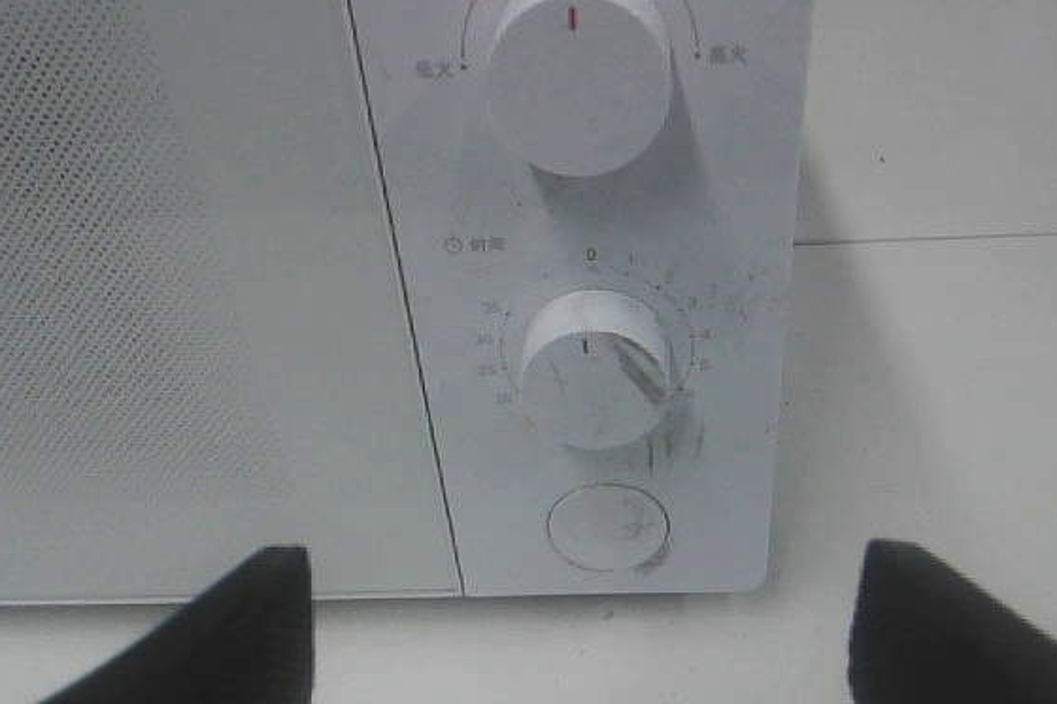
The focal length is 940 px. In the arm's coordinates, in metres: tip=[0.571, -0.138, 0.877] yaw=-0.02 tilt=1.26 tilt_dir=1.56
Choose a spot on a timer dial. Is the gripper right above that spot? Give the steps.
Timer dial: pixel (595, 367)
Going straight down, the gripper lands: below the image
Error right in the image ≈ 0.004 m
Error up in the image ≈ 0.097 m
Image right, in the arm's axes = (cos(yaw), sin(yaw)) = (cos(-0.02), sin(-0.02)) = (1.000, -0.020)
Image up, in the arm's axes = (-sin(yaw), cos(yaw)) = (0.020, 1.000)
Move = error right * image right + error up * image up = 0.004 * (1.000, -0.020) + 0.097 * (0.020, 1.000) = (0.006, 0.097) m
Goal = tip + move = (0.571, -0.138) + (0.006, 0.097) = (0.577, -0.041) m
Length of the move = sqrt(0.006^2 + 0.097^2) = 0.097 m
Lined up (within 0.02 m)? 0.097 >= 0.02, so no
